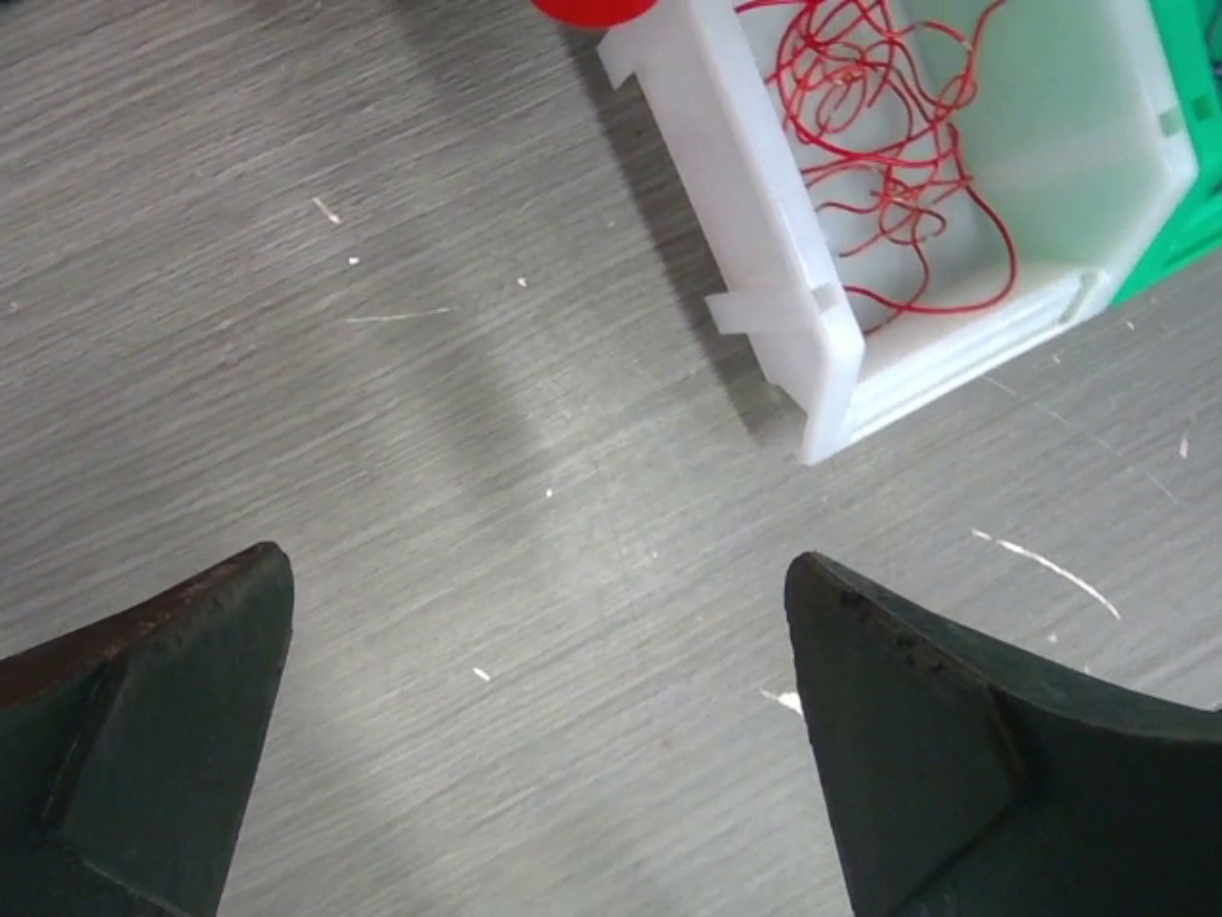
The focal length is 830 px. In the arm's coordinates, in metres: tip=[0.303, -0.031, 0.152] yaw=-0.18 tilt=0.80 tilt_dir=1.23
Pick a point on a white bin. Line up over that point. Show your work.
White bin: pixel (1081, 161)
Where the gripper would land: (479, 480)
Offset right in the picture ≈ 0.179 m
Offset up in the picture ≈ 0.099 m
Picture right, in the arm's axes = (cos(yaw), sin(yaw)) = (cos(-0.18), sin(-0.18)) = (0.984, -0.179)
Picture up, in the arm's axes = (-sin(yaw), cos(yaw)) = (0.179, 0.984)
Move = offset right * picture right + offset up * picture up = 0.179 * (0.984, -0.179) + 0.099 * (0.179, 0.984) = (0.194, 0.065) m
New position = tip + move = (0.303, -0.031) + (0.194, 0.065) = (0.497, 0.034) m
Distance to move = sqrt(0.194^2 + 0.065^2) = 0.205 m
Lined up before the move (within 0.02 m)? 0.205 >= 0.02, so no
